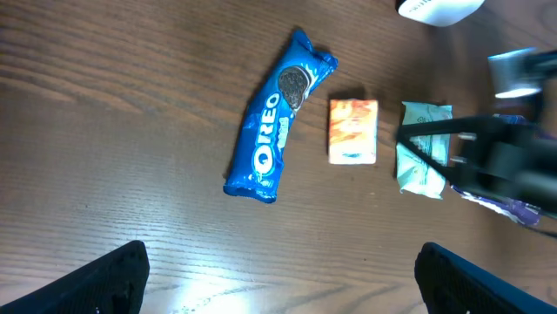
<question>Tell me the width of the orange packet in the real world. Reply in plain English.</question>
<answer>Probably around 56 mm.</answer>
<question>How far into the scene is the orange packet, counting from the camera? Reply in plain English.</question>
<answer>331 mm from the camera.</answer>
